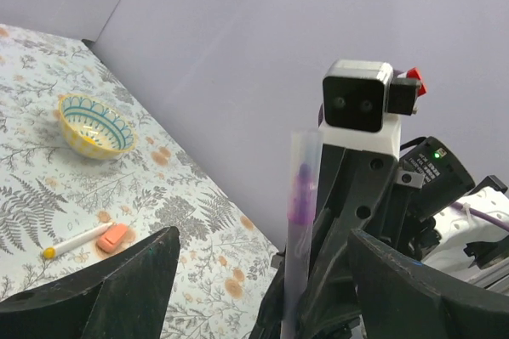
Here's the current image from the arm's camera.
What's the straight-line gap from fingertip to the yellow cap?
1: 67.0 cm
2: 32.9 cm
2
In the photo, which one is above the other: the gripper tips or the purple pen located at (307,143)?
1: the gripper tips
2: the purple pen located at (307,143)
2
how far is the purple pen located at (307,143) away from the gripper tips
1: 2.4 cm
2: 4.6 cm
2
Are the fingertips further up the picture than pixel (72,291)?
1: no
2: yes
2
